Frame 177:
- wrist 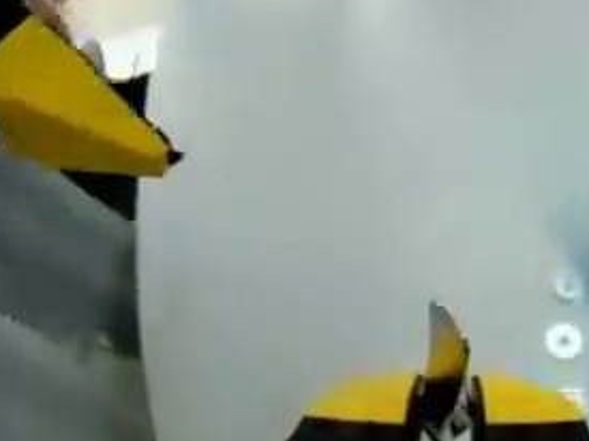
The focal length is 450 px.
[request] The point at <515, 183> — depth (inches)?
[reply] From the viewpoint of this photo, the point at <515, 183> is 9.3 inches away.
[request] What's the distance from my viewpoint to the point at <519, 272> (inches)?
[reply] From the look of it, the point at <519, 272> is 7.9 inches from the camera.
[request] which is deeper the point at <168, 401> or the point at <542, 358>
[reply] Out of the point at <168, 401> and the point at <542, 358>, the one further from the camera is the point at <168, 401>.
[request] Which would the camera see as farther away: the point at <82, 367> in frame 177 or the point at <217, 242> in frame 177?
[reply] Of the point at <82, 367> in frame 177 and the point at <217, 242> in frame 177, the camera is farther from the point at <217, 242> in frame 177.
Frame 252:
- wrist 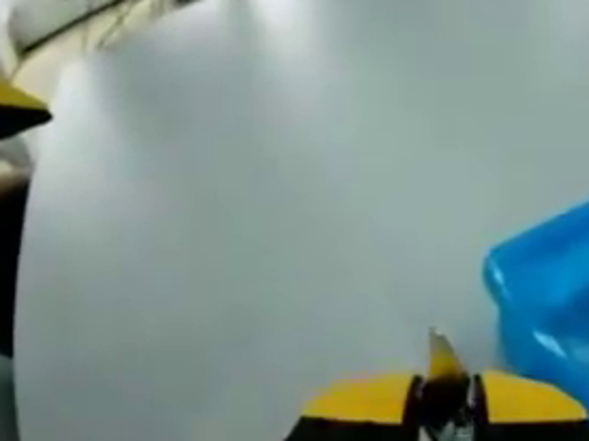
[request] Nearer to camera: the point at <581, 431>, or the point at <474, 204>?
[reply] Of the point at <474, 204> and the point at <581, 431>, the one nearer the lens is the point at <581, 431>.
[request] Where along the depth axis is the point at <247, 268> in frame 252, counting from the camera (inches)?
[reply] The camera is separated from the point at <247, 268> in frame 252 by 9.7 inches.
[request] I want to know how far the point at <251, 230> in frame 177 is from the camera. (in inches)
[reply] The point at <251, 230> in frame 177 appears at a camera distance of 10.2 inches.
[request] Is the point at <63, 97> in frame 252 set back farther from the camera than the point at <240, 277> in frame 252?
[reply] yes
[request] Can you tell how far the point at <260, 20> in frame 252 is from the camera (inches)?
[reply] The camera is separated from the point at <260, 20> in frame 252 by 19.2 inches.
